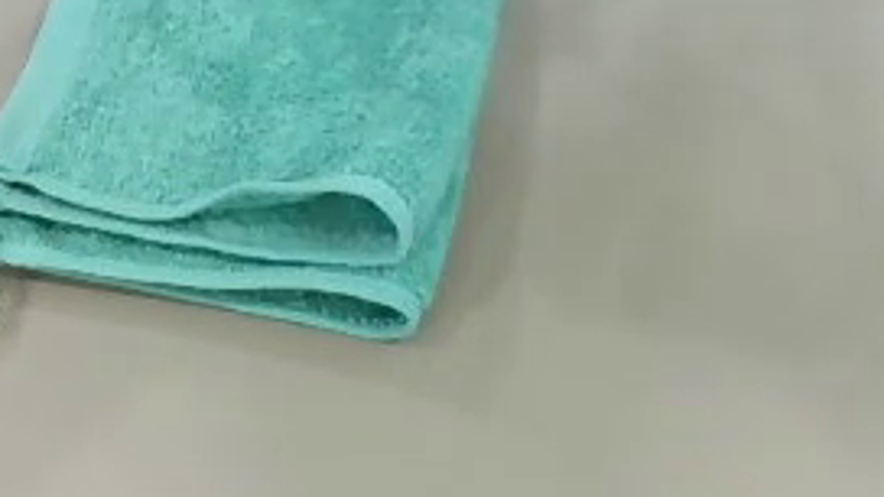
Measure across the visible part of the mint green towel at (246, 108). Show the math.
Actual size ≈ 17.0 cm
Endpoints: (30, 62), (466, 155)
Apparent size = √((466 - 30)² + (155 - 62)²) = 446 px
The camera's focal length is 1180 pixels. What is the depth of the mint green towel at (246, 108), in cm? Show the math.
Depth = focal length · actual size / apparent size = 1180 · 17.0 / 446 = 45.0 cm
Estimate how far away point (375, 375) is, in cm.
37.4
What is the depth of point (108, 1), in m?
0.459
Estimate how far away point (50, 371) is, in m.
0.369
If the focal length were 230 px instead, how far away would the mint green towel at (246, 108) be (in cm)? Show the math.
Depth = focal length · actual size / apparent size = 230 · 17.0 / 446 = 8.8 cm
